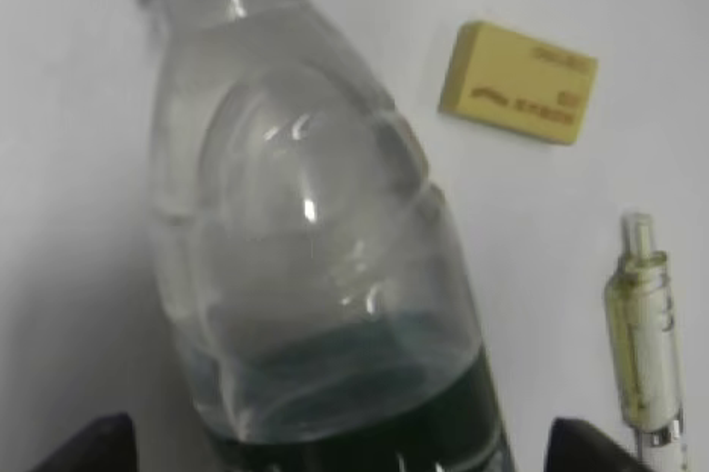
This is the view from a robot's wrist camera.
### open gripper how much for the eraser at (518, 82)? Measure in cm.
2.0

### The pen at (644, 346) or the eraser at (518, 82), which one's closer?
eraser

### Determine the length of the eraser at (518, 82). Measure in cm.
3.2

